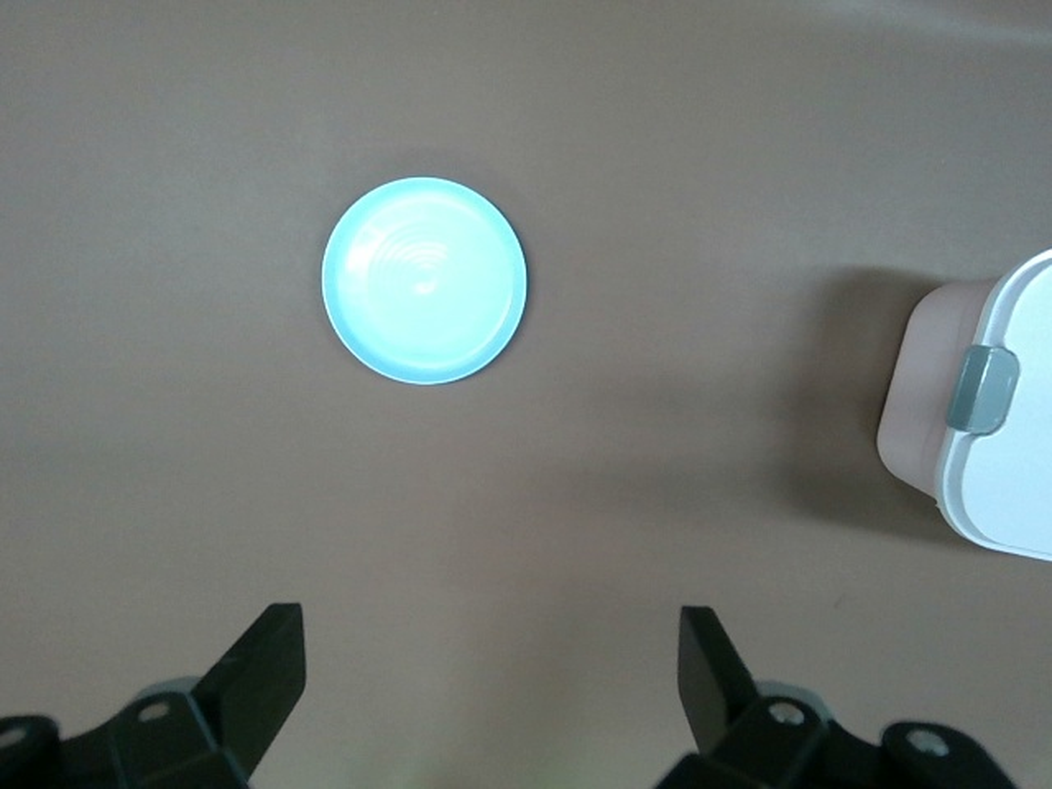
1. Find the true width of the light blue plate at <424, 263>. I need it in meters. Reply in plain English.
Looks like 0.186 metres.
2. Depth reading at the light blue plate at <424, 263> (meters)? Reply in plain English.
It's 0.588 metres away.
